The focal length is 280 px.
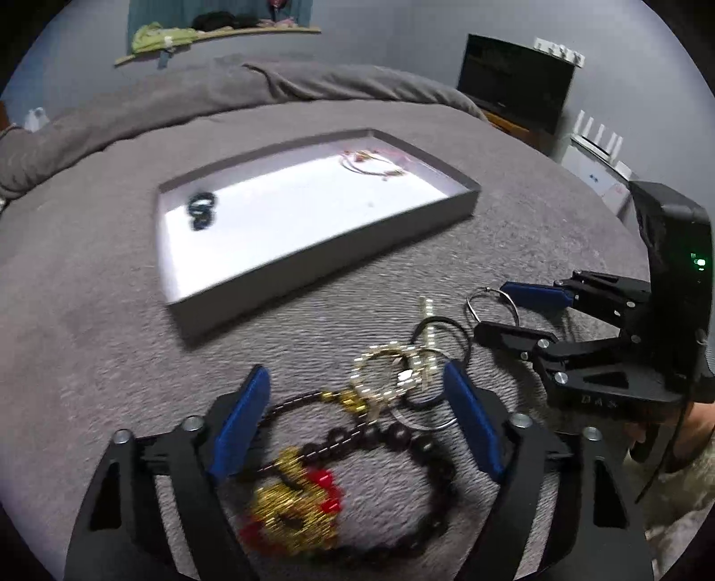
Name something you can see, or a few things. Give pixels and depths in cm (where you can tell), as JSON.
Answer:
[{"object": "dark bead bracelet", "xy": [402, 447]}, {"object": "dark screen", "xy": [514, 90], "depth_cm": 99.8}, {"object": "white router", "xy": [599, 152]}]

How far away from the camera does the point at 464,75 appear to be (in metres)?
1.20

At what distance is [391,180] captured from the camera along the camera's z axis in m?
0.30

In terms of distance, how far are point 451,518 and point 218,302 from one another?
172 millimetres

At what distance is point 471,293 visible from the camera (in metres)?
0.20

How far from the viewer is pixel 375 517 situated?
0.10 m

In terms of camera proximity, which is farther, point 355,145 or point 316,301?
point 355,145

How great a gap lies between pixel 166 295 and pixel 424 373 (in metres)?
0.16

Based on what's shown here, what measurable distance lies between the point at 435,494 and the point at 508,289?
155mm

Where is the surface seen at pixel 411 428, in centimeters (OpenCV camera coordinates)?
(2.8, 6.9, 12.9)

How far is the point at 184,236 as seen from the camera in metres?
0.21

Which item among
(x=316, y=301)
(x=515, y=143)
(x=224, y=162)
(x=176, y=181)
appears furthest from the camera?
(x=515, y=143)

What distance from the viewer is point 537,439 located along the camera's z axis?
0.06 m

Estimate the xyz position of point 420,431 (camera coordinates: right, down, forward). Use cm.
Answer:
(3.3, 7.0, 12.8)

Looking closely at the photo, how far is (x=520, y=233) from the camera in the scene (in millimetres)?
261

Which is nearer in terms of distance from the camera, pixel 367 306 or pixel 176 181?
pixel 367 306

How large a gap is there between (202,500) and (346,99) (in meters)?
0.82

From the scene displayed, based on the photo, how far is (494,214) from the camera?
0.919 ft
